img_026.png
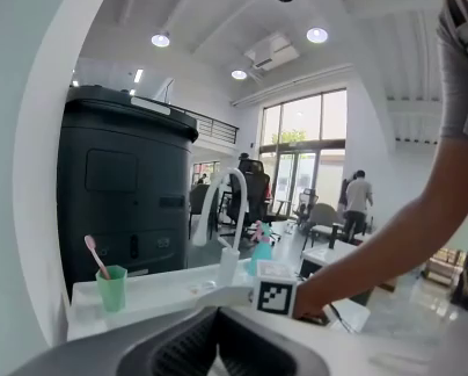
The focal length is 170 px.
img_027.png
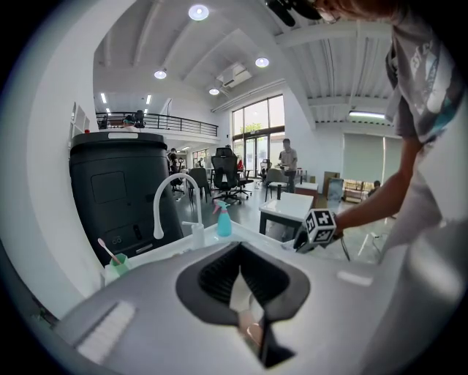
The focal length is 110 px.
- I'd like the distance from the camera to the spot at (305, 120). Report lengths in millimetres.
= 3610
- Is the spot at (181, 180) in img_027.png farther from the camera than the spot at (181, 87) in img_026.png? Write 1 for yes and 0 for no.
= 0
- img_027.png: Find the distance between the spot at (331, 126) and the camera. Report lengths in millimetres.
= 3089
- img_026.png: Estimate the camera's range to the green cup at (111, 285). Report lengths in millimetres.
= 273
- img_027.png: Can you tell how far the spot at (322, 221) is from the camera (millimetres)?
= 249
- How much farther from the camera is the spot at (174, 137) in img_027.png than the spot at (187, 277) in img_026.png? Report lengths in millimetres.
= 4309
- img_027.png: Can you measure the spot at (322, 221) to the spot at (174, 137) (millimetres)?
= 6182
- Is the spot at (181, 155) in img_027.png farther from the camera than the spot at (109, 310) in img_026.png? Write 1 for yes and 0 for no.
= 1
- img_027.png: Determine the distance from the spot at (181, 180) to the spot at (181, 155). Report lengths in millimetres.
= 3313
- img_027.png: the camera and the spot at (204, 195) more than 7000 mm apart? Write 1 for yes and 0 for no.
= 0
